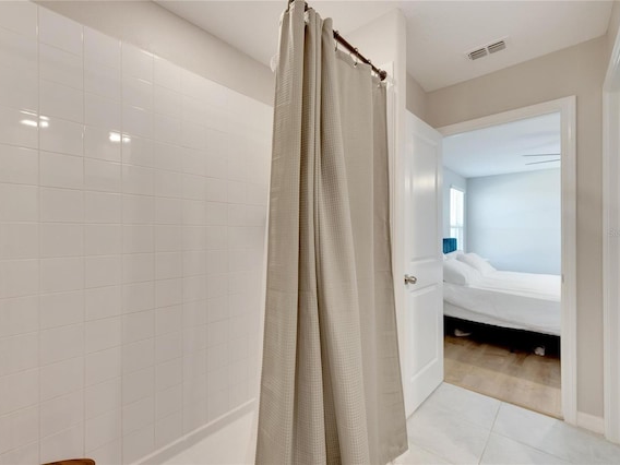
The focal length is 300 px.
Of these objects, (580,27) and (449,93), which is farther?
(449,93)

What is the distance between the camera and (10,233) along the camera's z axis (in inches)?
42.4

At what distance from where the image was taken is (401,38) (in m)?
1.68

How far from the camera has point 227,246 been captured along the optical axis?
184 cm

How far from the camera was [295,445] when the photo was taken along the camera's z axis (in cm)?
95

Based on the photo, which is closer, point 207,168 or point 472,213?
point 207,168

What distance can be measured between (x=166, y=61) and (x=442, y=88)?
210 cm

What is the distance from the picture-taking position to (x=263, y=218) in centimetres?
206

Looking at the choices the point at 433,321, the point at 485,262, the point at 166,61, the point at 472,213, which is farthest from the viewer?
the point at 472,213

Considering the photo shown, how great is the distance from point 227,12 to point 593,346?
2936mm

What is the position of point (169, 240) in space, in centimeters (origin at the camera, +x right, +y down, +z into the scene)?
(-75, 4, 156)

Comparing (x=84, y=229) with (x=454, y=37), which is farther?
(x=454, y=37)

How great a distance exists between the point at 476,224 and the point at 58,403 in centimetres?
680

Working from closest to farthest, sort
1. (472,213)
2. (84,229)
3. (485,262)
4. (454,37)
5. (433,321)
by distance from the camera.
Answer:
(84,229) → (454,37) → (433,321) → (485,262) → (472,213)

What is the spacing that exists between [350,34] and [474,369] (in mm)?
2879

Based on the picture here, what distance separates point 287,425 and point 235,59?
206 centimetres

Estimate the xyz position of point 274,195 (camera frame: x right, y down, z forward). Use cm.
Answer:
(-12, -12, 100)

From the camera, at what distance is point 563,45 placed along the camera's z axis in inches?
77.9

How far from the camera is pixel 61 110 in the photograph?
3.93 ft

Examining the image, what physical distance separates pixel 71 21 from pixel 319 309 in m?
1.59

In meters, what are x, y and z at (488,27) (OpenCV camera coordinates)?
(1.06, -1.22, 1.81)

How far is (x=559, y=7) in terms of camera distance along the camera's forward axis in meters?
1.67

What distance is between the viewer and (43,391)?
1154mm
